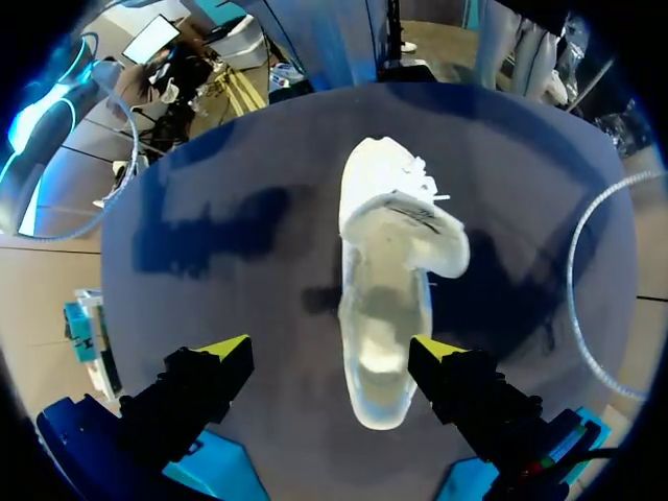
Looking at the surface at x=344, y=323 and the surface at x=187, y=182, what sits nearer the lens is the surface at x=344, y=323.
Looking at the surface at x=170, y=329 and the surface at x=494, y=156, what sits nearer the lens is the surface at x=494, y=156.
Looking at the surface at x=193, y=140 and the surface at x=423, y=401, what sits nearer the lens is the surface at x=423, y=401.
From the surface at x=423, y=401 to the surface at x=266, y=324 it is 25 cm.
